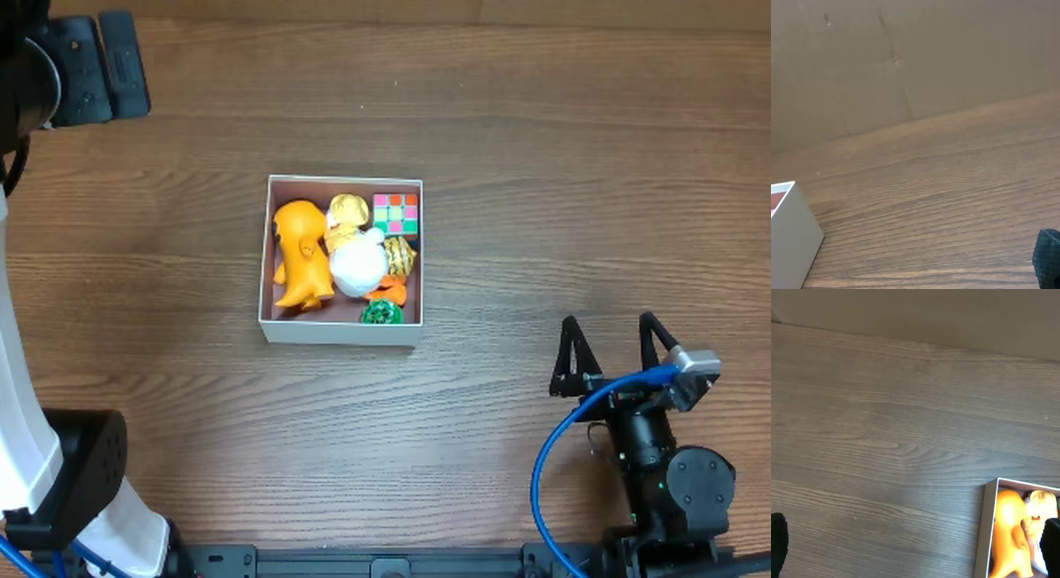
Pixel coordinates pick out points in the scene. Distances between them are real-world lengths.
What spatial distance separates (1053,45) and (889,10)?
0.294 m

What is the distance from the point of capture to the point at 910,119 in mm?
641

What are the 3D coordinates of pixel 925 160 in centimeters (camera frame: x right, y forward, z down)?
(1.5, 48.9, 2.5)

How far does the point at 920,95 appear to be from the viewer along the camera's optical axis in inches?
24.04

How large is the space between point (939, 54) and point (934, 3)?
0.296ft

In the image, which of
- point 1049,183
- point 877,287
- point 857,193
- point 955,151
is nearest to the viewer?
point 877,287

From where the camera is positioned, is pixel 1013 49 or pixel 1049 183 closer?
pixel 1049 183

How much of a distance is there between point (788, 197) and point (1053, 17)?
502mm

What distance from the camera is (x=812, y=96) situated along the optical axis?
0.626 meters

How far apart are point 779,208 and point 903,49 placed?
0.374 meters

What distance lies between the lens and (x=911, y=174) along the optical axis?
0.467 m

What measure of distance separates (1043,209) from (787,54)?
1.721 ft

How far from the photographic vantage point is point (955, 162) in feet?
1.524

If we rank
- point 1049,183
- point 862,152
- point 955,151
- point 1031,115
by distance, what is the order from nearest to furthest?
point 1049,183, point 955,151, point 1031,115, point 862,152

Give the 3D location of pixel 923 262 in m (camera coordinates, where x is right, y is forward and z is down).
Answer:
(0.007, 0.319, 0.122)

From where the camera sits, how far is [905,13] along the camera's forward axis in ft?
1.746

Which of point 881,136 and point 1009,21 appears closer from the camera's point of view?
point 1009,21

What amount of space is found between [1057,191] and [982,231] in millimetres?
100

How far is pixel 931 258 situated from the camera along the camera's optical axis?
1.055ft

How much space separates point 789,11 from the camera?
1.764ft

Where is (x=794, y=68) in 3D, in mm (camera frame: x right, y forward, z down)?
(-247, 595, -155)

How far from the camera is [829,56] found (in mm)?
579

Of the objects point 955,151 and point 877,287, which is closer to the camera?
point 877,287
